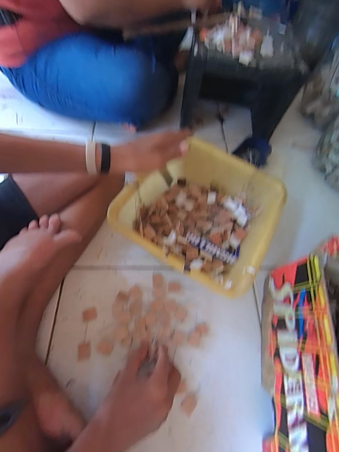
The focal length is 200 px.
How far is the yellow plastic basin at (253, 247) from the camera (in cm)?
42.2
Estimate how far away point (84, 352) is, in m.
0.361
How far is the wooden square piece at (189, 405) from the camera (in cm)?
34.3
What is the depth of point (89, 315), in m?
0.387
